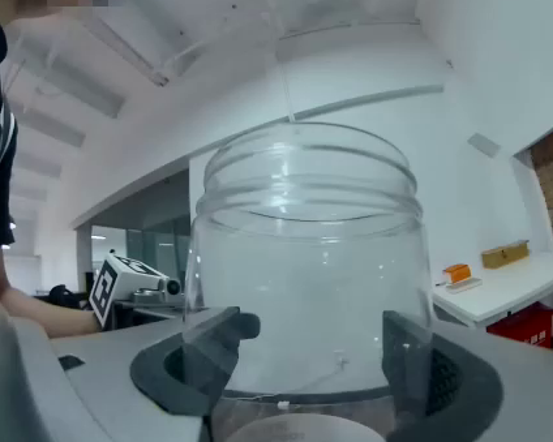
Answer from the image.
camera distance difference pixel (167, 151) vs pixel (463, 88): 41 inches.
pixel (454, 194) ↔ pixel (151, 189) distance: 191 inches.
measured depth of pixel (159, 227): 147 inches.
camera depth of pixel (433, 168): 40 inches.
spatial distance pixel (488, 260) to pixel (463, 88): 48 inches.
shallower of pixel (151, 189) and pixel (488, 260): Pixel (488, 260).
